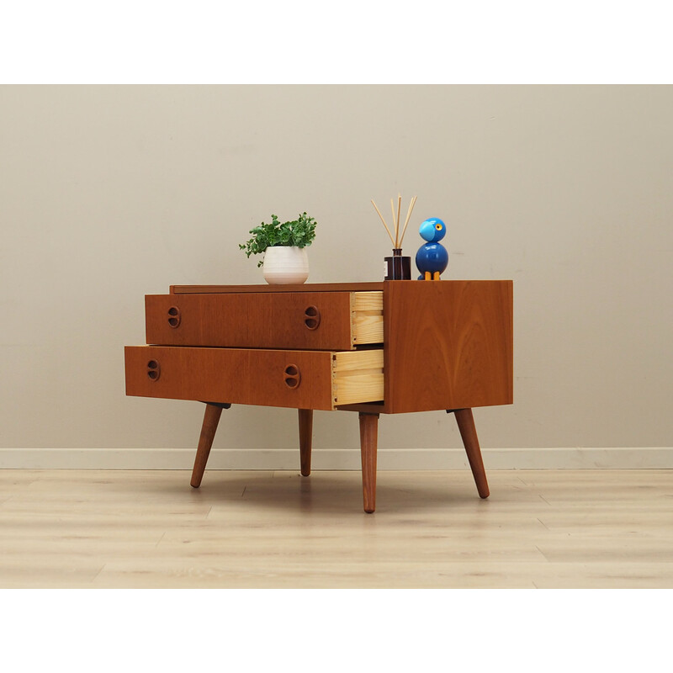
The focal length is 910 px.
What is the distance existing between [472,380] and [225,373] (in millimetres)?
604

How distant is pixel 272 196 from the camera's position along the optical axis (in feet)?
9.02

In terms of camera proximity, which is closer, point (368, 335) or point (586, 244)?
point (368, 335)

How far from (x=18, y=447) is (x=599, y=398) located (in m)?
1.79

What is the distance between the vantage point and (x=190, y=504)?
226 centimetres

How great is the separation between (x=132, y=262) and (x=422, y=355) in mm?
1089

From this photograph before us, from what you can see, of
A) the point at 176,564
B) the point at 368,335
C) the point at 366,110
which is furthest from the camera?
the point at 366,110

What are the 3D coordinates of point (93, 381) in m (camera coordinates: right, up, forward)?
(-0.74, -0.14, 2.78)

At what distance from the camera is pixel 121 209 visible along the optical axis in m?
2.77

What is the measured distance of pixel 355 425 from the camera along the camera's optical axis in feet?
8.98

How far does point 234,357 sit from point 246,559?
0.61 meters

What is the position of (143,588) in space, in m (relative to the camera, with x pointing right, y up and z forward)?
(-0.33, -0.43, 1.55)

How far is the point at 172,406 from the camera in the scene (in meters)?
2.78

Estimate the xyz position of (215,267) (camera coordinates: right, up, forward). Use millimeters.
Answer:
(-368, 209, 2764)

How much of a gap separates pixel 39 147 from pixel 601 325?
5.91ft

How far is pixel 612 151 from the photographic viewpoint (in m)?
2.76

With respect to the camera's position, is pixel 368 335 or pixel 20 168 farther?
pixel 20 168

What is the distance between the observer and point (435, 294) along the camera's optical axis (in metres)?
2.13

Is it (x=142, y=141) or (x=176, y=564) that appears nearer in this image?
(x=176, y=564)

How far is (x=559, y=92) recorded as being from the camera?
8.98 feet

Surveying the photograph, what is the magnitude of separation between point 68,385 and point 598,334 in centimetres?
163

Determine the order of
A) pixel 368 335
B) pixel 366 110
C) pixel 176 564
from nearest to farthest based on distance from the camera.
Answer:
pixel 176 564
pixel 368 335
pixel 366 110

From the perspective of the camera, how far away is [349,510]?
7.16 feet
